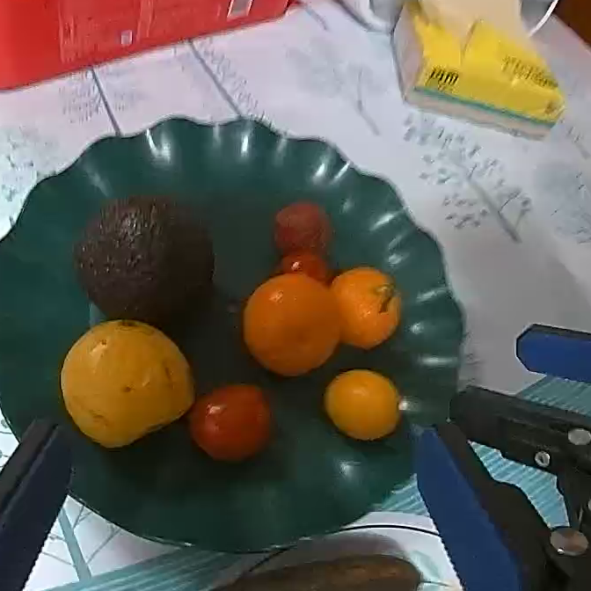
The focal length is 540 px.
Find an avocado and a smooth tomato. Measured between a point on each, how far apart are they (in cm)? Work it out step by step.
Avocado: pixel (145, 261), depth ~ 22.7 cm
Smooth tomato: pixel (229, 420), depth ~ 22.3 cm
Difference in the image plane ~ 7.6 cm
Depth difference = 22.7 - 22.3 = 0.4 cm
Total distance = sqrt(difference in the image plane**2 + depth difference**2) = sqrt(7.6**2 + 0.4**2) = 7.6 cm
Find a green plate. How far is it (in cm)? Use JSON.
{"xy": [317, 480], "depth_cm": 23.2}
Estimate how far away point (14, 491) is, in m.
0.088
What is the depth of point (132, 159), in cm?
30.3
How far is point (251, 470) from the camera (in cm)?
23.6
